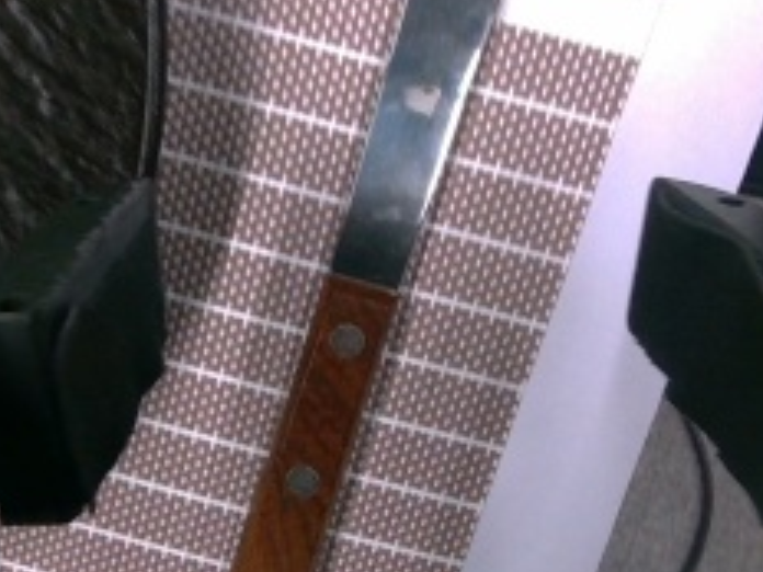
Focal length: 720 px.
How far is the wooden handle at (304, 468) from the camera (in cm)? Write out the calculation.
Actual span ~ 1.4 cm
Endpoints: (270, 458), (339, 479)
Span in pixels = sqrt((339 - 270)**2 + (479 - 458)**2) = 72 px
Depth = focal length * actual span / span in pixels = 720 * 1.4 / 72 = 14.0 cm
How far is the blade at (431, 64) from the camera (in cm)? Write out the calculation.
Actual span ~ 1.4 cm
Endpoints: (394, 53), (472, 77)
Span in pixels = sqrt((472 - 394)**2 + (77 - 53)**2) = 82 px
Depth = focal length * actual span / span in pixels = 720 * 1.4 / 82 = 12.3 cm
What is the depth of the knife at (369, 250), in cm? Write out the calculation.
Actual span ~ 1.2 cm
Endpoints: (338, 241), (404, 261)
Span in pixels = sqrt((404 - 338)**2 + (261 - 241)**2) = 69 px
Depth = focal length * actual span / span in pixels = 720 * 1.2 / 69 = 12.5 cm
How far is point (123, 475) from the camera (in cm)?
13.9
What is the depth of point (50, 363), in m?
0.07
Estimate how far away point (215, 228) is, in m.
0.13
